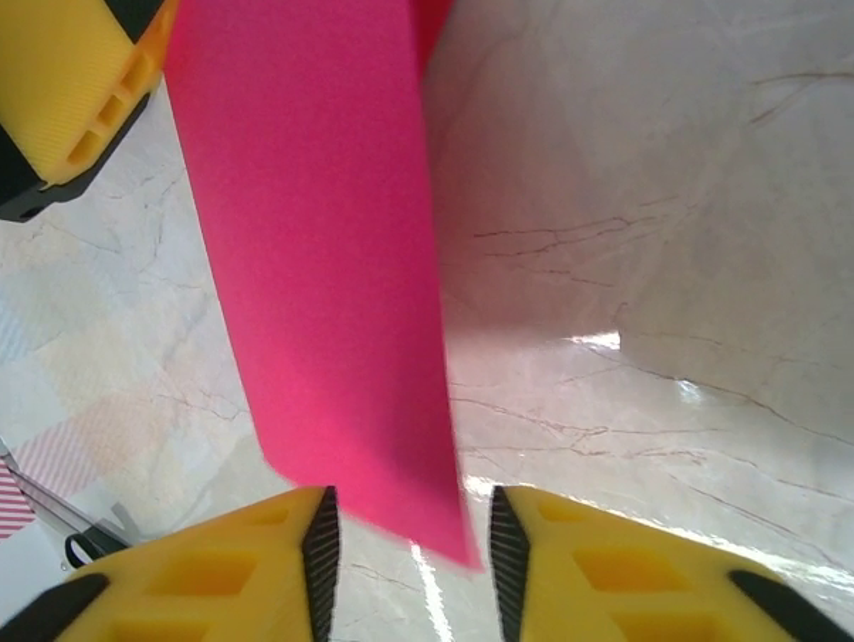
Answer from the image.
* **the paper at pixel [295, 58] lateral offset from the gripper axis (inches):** left by 1
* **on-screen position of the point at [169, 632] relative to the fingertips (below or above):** below
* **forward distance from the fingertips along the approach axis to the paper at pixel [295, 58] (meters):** 0.06
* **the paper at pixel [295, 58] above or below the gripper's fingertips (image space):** above
